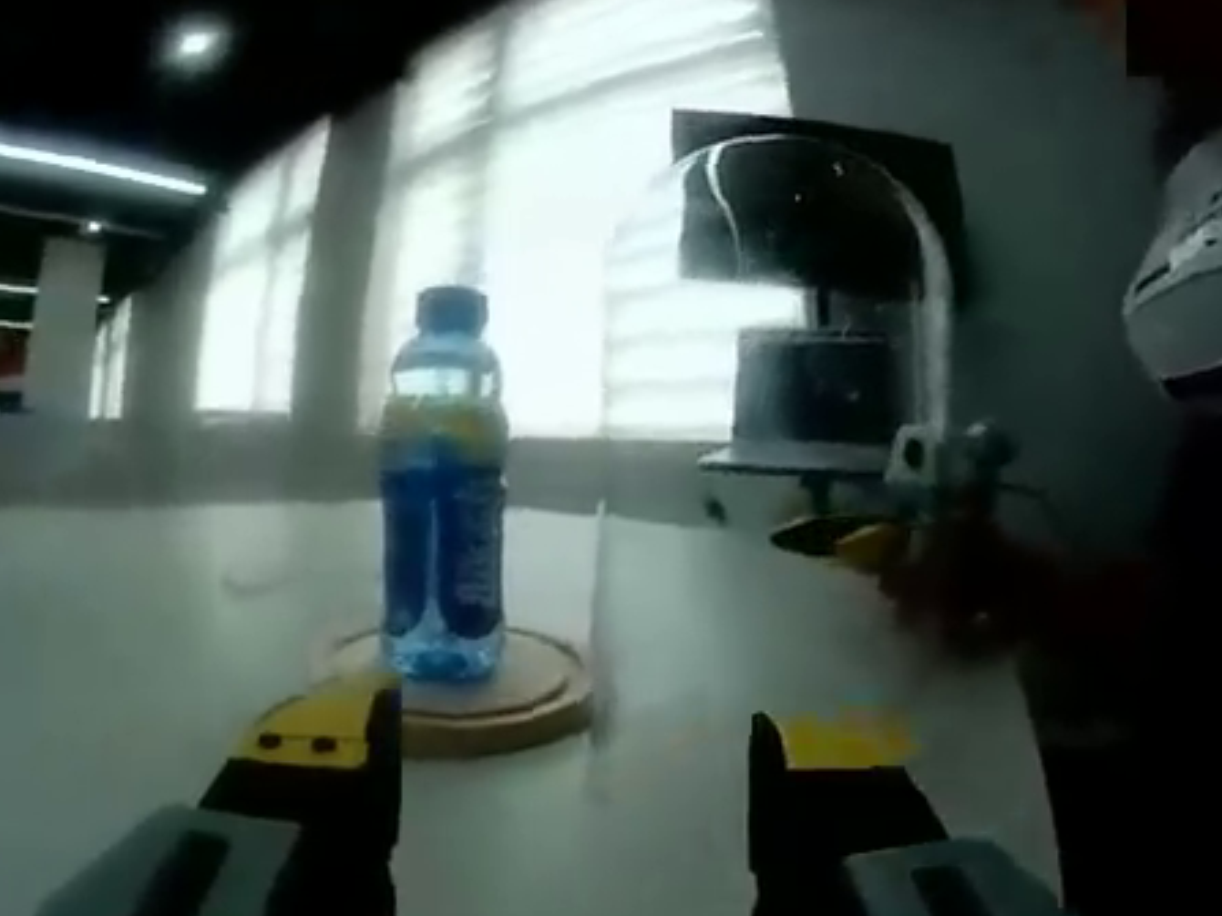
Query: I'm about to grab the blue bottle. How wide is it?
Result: It's about 6.5 cm across.
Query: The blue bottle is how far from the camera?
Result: It's roughly 28.1 cm from the lens.
